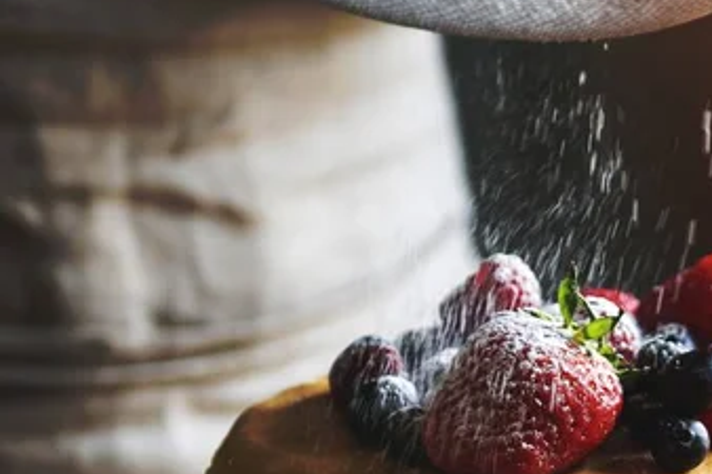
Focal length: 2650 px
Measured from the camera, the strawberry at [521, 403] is 23.7 inches away.
